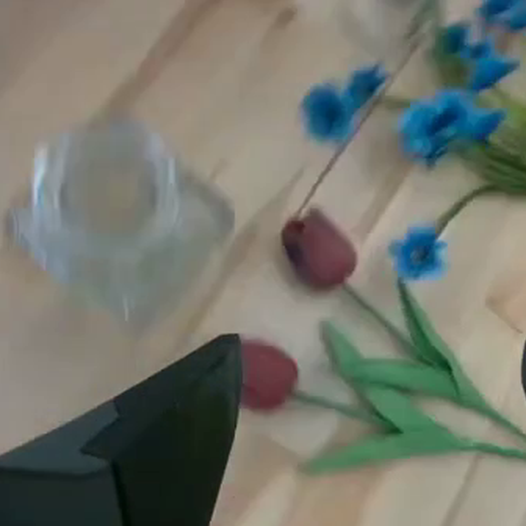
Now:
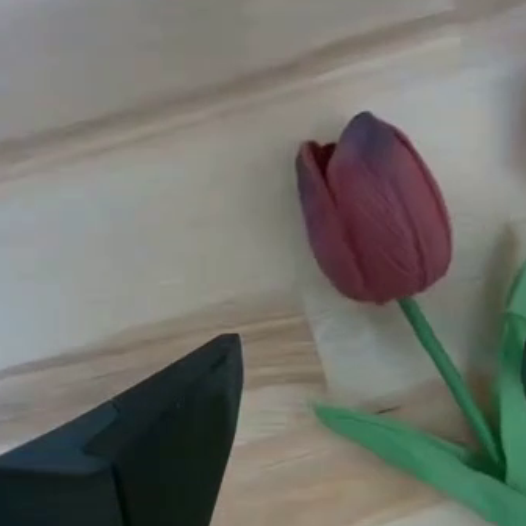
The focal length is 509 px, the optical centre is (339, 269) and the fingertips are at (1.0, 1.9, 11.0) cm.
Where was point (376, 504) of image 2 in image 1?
[363, 494]
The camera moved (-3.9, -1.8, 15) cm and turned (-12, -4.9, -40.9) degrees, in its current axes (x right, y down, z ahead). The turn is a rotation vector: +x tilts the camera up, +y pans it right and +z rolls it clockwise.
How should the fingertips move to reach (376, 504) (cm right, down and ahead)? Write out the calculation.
Same point in image 1: (363, 494)
Lens distortion: small
Without the rotation = (363, 494) rotated by (12, 4.9, 40.9) degrees = (292, 362)
Parallax in y = 362 - 504 = -142 px
Pixels from centre = 362 - 269 = 93 px
Depth = (focal length · move down - pixels from centre · move ahead) / parallax = (509 · (-1.8) - 93 · 15) / (-142) = (-916.2 - 1395) / (-142) = -2311.2 / (-142) = 16.3 cm
Right of the camera = (x - centre x) · depth / focal length = (376 - 339) · 16.3 / 509 = 1.2 cm
Down from the camera = (y - centre y) · depth / focal length = (504 - 269) · 16.3 / 509 = 7.5 cm
Offset = (right, down, depth) - fingertips = (1.2, 7.5, 16.3) - (1.0, 1.9, 11.0) = (0.2, 5.6, 5.3) cm
Between the fingers? no
